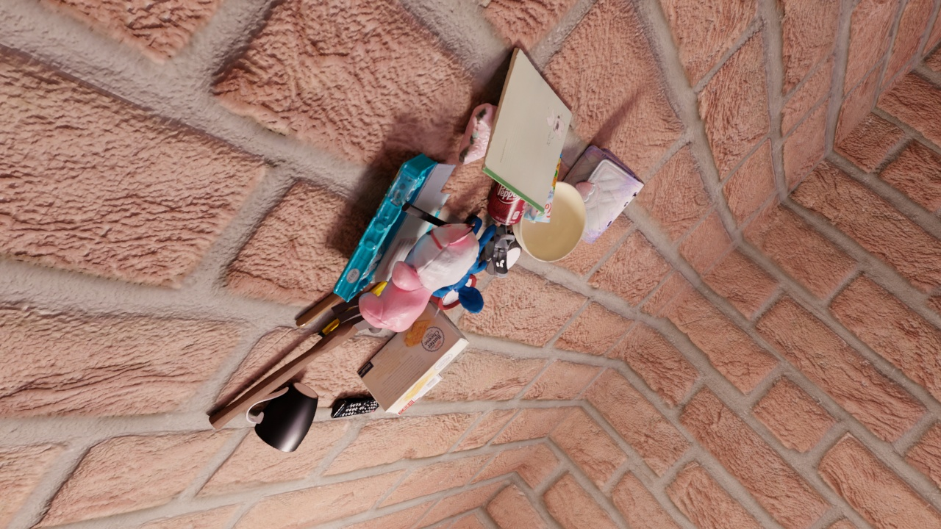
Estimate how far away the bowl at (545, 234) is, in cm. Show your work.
Opposite edges: (580, 194), (523, 251)
Physical size across the view: about 15.1 cm
Size in the image = sqrt((580 - 523)^2 + (251 - 194)^2) = 81 px
Focal length: about 670 px
Depth = focal length * physical size / size in the image = 670 * 15.1 / 81 = 124.9 cm
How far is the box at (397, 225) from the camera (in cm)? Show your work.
Opposite edges: (428, 157), (346, 301)
Physical size across the view: about 24.8 cm
Size in the image = sqrt((428 - 346)^2 + (301 - 157)^2) = 166 px
Depth = focal length * physical size / size in the image = 670 * 24.8 / 166 = 100.1 cm
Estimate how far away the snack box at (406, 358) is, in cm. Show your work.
Opposite edges: (372, 397), (453, 323)
Physical size across the view: about 21.3 cm
Size in the image = sqrt((453 - 372)^2 + (397 - 323)^2) = 110 px
Depth = focal length * physical size / size in the image = 670 * 21.3 / 110 = 129.7 cm
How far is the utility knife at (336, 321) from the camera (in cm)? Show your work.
Opposite edges: (322, 336), (386, 281)
Physical size across the view: about 14.2 cm
Size in the image = sqrt((386 - 322)^2 + (336 - 281)^2) = 84 px
Depth = focal length * physical size / size in the image = 670 * 14.2 / 84 = 113.3 cm
